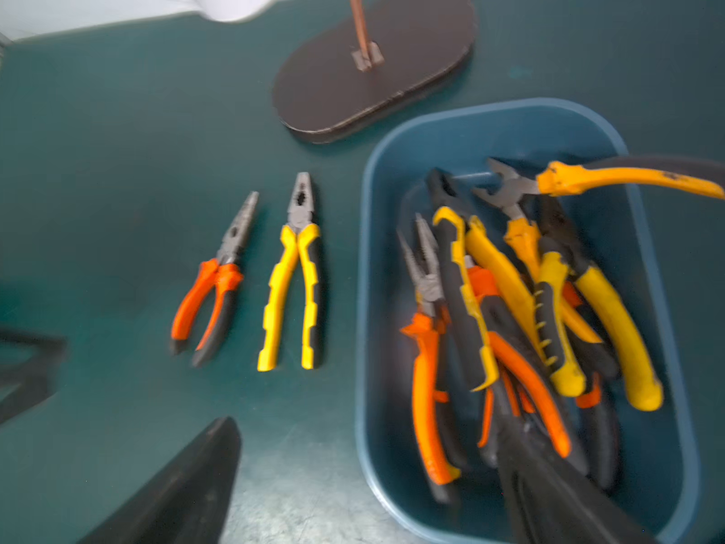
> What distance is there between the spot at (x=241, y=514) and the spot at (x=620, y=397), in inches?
11 in
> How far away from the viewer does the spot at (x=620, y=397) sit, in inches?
7 in
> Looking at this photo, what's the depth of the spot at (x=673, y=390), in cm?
15 cm
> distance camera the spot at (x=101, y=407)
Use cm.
30 cm
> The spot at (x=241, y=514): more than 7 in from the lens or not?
yes
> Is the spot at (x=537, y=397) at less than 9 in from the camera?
yes
